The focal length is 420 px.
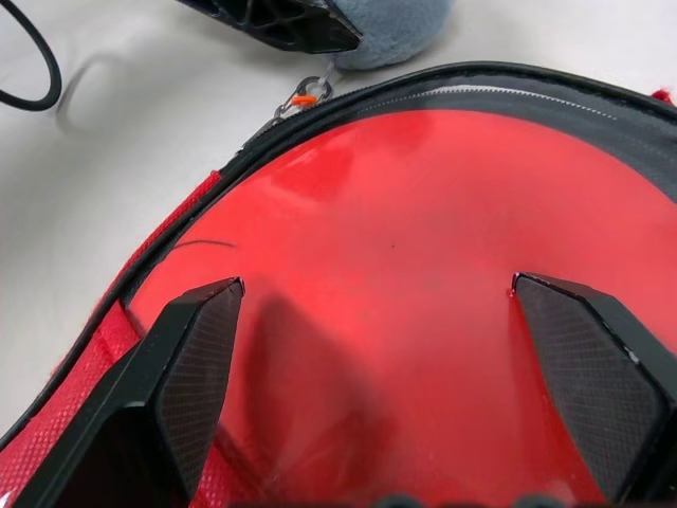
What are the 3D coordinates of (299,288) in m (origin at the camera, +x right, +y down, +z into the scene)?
(-0.009, 0.010, 0.115)

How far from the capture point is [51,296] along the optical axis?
154 millimetres

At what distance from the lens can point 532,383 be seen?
94 mm

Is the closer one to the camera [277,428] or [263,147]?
[277,428]

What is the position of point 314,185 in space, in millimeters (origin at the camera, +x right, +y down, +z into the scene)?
(-6, -21, 131)

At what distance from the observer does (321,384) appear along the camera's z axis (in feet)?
0.333

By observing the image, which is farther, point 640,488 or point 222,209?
point 222,209

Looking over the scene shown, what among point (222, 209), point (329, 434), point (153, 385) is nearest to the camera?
point (153, 385)

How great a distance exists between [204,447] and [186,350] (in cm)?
1.9

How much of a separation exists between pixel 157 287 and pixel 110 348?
21 mm

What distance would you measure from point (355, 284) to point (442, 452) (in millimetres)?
45

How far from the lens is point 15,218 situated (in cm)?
17.6

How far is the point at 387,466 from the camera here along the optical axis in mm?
91

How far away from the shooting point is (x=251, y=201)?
13.1 cm

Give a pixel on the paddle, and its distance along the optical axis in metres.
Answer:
(403, 265), 0.114 metres

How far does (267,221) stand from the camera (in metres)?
0.127

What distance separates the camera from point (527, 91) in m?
0.147
